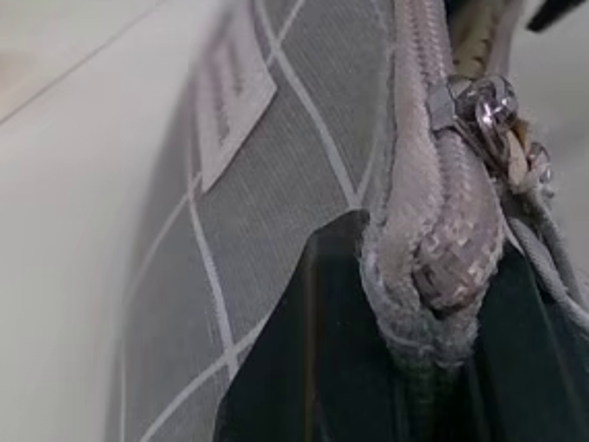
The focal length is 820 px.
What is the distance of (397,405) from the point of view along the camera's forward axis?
0.208ft

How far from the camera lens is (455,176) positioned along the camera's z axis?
2.89 inches

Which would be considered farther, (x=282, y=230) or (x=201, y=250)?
(x=201, y=250)

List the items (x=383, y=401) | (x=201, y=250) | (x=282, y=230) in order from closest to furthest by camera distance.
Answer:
(x=383, y=401)
(x=282, y=230)
(x=201, y=250)

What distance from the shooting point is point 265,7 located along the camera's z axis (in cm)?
15.8

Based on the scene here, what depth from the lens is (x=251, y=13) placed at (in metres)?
0.165

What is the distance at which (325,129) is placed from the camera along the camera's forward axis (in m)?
0.125

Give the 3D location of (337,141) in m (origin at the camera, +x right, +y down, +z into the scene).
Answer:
(0.006, -0.012, 0.120)

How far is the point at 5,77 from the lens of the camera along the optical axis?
371 millimetres

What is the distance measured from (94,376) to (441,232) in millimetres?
151

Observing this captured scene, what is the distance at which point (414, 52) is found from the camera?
0.299ft

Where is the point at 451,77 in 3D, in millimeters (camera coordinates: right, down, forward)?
(17, -15, 86)

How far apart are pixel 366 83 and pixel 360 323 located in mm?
53

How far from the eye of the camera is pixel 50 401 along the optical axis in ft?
0.654

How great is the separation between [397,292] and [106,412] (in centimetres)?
13.6

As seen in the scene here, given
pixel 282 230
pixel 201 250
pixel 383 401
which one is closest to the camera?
pixel 383 401

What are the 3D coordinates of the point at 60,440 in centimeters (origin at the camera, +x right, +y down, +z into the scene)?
(-5.2, 4.9, 18.7)

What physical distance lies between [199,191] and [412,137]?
102mm

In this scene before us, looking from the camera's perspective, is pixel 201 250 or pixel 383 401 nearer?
pixel 383 401

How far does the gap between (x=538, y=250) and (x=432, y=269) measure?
0.051 ft

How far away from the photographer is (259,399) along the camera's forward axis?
0.214ft
